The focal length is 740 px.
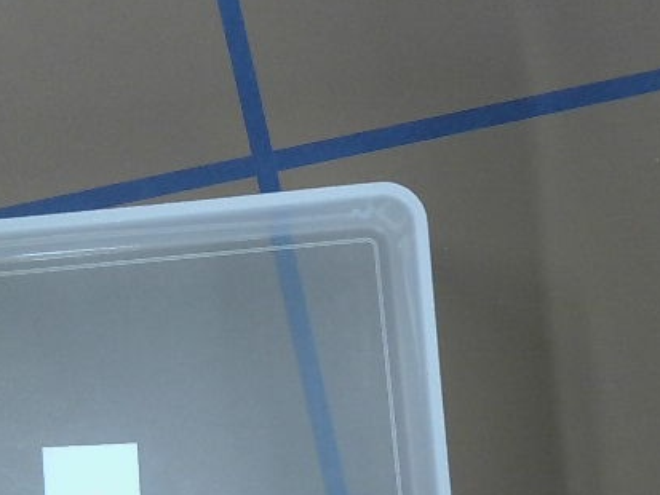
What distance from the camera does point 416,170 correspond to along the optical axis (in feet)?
1.159

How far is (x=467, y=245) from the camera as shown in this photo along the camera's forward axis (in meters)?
0.351

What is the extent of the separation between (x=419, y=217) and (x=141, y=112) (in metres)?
0.169

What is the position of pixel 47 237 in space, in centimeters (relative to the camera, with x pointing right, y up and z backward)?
(-10.3, 0.4, -27.9)

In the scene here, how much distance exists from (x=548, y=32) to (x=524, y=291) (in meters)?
0.123

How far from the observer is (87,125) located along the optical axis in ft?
1.183

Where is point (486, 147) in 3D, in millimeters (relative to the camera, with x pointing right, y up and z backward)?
(74, 48, -352)

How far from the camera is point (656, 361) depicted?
346 mm

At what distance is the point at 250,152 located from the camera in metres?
0.357

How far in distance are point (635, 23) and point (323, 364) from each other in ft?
0.722

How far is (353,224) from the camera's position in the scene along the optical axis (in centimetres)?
33.0

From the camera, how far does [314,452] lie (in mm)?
352

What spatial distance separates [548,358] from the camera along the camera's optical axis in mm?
349

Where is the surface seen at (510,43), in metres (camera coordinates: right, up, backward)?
(0.086, 0.097, -0.352)

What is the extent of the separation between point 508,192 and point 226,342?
15.2 centimetres

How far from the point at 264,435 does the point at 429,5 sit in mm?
218

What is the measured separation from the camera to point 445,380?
0.351 metres

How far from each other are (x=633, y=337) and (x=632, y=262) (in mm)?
36
